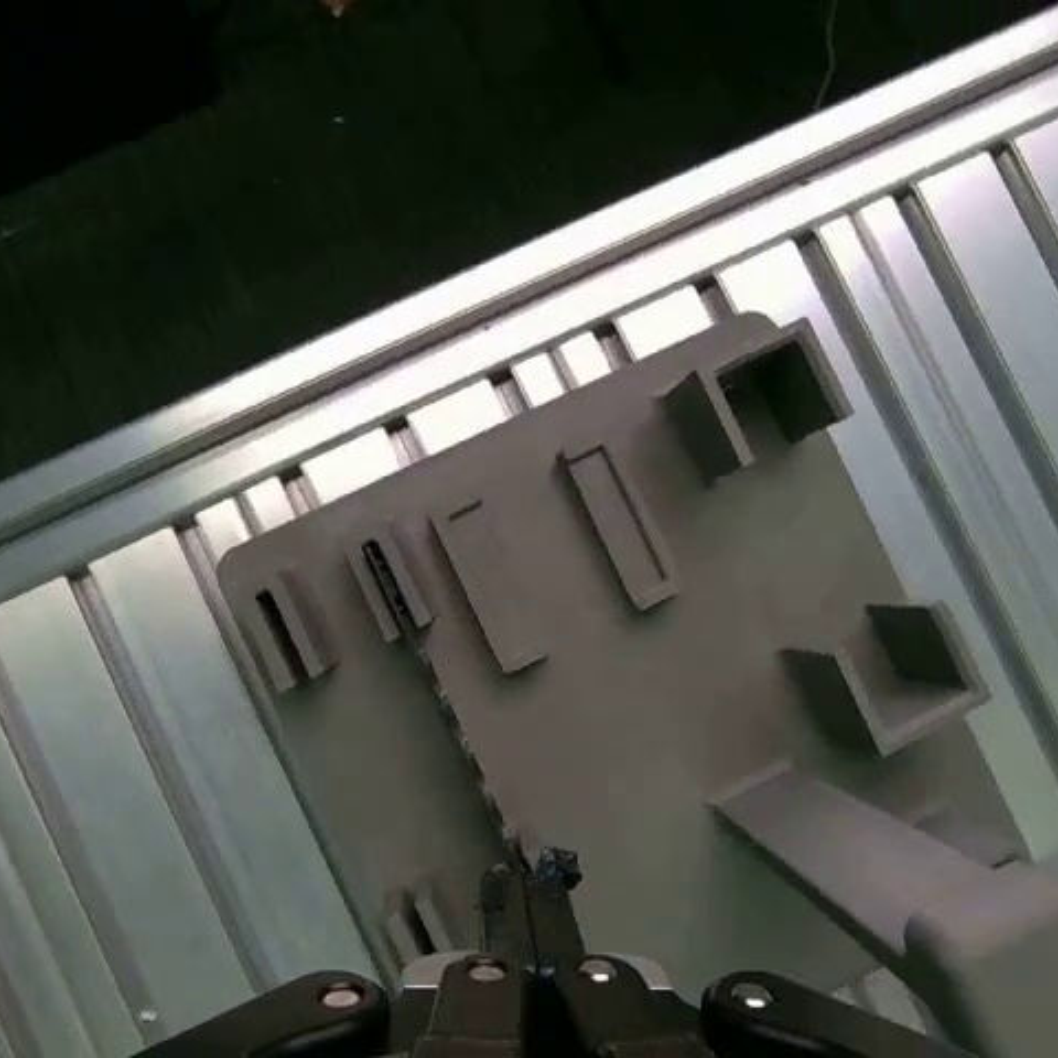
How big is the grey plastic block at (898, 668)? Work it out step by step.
Physical size ≈ 4.9 cm
Endpoints: (815, 714), (957, 637)
Size in pixels = √((957 − 815)² + (714 − 637)²) = 162 px
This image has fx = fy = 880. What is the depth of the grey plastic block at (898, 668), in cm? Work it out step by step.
Depth = focal length × physical size / size in pixels = 880 × 4.9 / 162 = 26.6 cm
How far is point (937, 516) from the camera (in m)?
0.304
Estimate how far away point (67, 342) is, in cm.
111.1
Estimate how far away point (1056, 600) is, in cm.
30.3
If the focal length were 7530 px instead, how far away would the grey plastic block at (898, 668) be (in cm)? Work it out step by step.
Depth = focal length × physical size / size in pixels = 7530 × 4.9 / 162 = 227.8 cm
